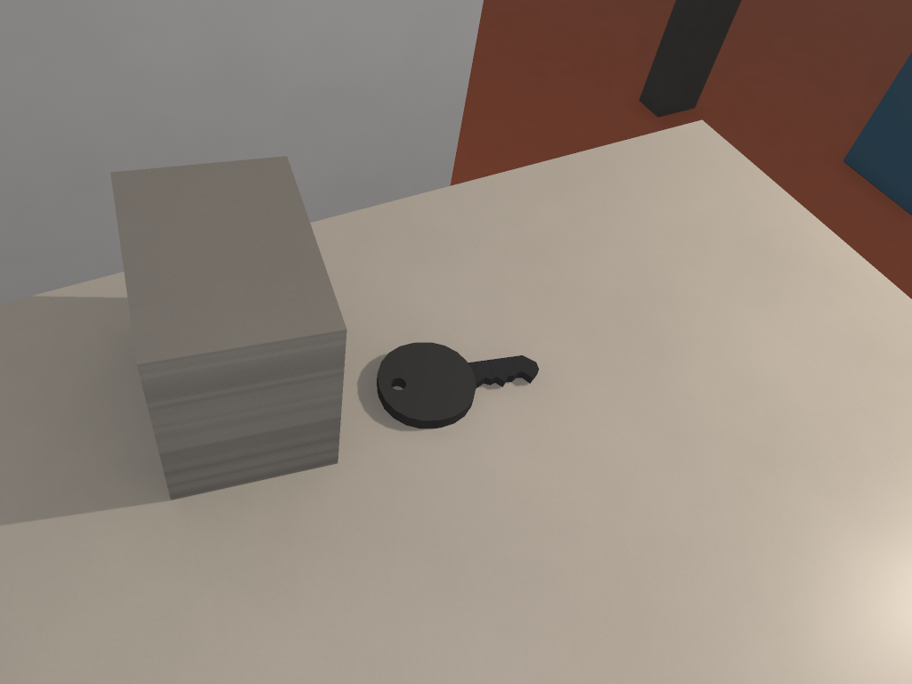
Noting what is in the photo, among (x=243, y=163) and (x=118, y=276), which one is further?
(x=118, y=276)

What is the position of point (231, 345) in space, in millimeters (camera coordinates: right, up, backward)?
(-42, -1, -149)

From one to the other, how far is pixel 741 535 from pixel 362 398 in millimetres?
101

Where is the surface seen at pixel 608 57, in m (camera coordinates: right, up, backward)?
(0.397, 0.740, -2.070)

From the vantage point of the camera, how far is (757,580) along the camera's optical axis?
0.624 ft

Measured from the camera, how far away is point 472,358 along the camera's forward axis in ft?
0.726

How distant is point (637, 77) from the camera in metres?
2.024

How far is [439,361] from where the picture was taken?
214 millimetres

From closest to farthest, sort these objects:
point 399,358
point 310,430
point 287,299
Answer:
point 287,299, point 310,430, point 399,358

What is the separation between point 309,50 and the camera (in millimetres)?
407

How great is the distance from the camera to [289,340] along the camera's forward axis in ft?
0.501

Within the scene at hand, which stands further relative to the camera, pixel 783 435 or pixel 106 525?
pixel 783 435

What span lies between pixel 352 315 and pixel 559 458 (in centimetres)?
7.0

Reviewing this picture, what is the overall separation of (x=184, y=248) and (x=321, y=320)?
0.034 meters

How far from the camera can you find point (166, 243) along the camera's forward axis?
16.4 cm

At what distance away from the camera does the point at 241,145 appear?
42.8cm

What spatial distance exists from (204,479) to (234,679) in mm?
44
